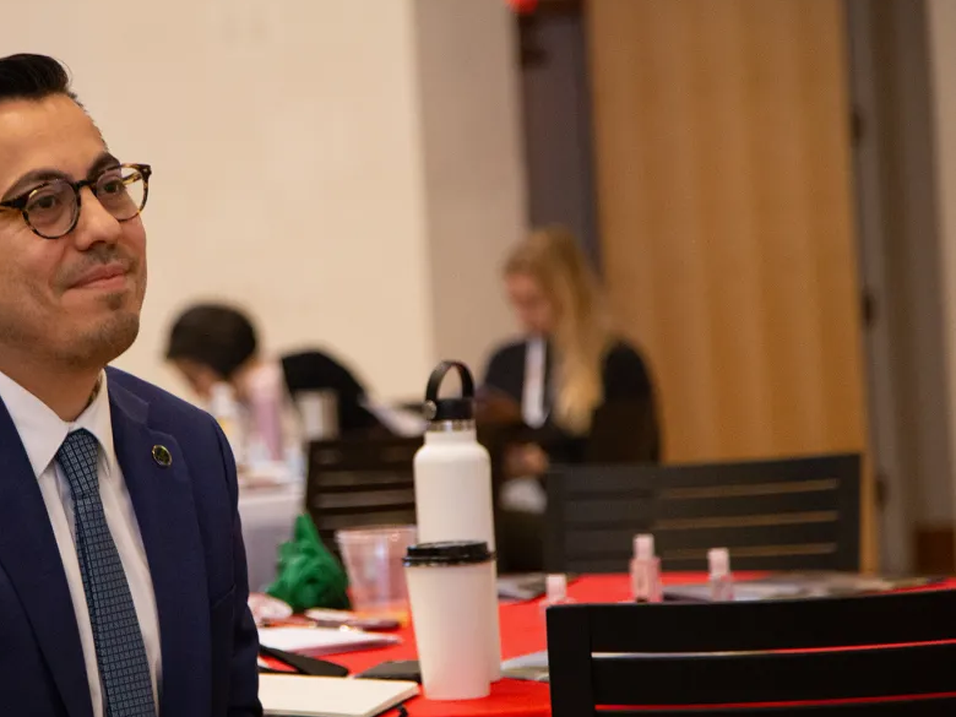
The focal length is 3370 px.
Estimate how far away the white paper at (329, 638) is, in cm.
471.7
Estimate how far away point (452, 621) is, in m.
3.98
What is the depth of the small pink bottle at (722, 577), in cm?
483.4
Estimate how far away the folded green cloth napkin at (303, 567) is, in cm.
538.1
